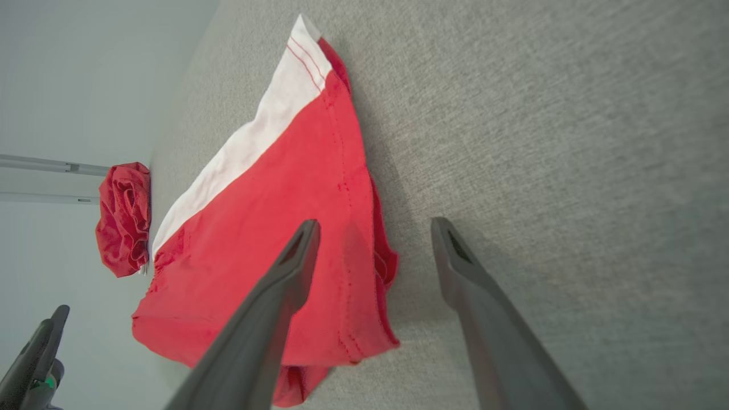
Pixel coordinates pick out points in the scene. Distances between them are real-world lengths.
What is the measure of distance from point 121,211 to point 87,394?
64.6cm

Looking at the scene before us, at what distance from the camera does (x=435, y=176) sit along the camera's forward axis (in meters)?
0.109

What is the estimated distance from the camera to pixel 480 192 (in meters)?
0.098

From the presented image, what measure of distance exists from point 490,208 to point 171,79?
0.884 metres

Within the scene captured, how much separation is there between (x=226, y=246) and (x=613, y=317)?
8.25 inches

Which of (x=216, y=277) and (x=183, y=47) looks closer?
(x=216, y=277)

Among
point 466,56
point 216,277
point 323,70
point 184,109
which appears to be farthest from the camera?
point 184,109

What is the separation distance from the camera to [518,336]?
0.198 feet

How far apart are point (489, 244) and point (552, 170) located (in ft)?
0.100

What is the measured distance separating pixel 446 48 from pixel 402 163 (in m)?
0.046

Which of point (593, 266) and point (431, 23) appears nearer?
point (593, 266)

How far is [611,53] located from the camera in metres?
0.073

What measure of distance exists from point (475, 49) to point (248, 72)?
178 mm

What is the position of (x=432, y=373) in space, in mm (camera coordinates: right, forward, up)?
(29, 117, -71)

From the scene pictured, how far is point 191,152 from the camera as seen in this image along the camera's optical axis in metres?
0.309

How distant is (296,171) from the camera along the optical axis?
0.502 ft

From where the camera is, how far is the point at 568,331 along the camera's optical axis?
0.273 feet

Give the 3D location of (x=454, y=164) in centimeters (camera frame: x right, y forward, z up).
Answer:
(3.3, 10.3, 1.4)

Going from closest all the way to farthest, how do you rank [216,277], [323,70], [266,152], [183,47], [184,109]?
[323,70]
[266,152]
[216,277]
[184,109]
[183,47]

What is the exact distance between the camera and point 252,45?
0.212 meters

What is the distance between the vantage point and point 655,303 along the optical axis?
0.070 m

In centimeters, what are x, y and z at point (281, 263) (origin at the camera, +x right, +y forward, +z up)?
(-2.5, 8.3, -1.8)

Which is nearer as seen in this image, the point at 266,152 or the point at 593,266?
the point at 593,266
